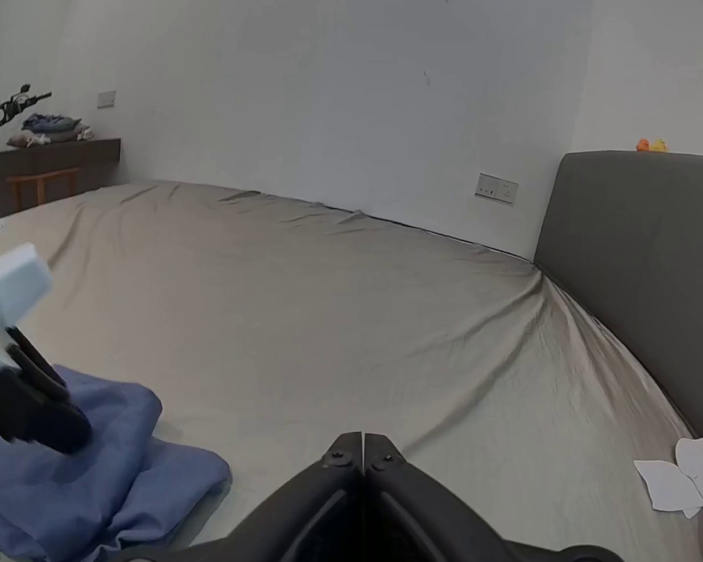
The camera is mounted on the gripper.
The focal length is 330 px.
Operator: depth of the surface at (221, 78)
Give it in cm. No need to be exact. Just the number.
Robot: 129
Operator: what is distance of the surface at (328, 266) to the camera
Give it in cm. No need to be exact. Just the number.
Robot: 74
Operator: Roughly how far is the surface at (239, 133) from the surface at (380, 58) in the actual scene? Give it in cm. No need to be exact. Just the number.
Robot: 72
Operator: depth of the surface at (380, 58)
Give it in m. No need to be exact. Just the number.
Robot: 1.16
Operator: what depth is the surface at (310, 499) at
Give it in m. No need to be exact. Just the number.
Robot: 0.07
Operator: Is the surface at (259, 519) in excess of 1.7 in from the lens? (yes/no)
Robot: yes
